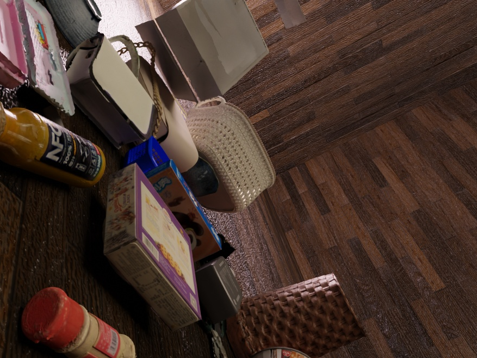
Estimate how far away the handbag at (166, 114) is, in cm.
93.9
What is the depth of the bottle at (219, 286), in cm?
83.6
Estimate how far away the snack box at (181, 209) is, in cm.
72.0
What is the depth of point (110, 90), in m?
0.736
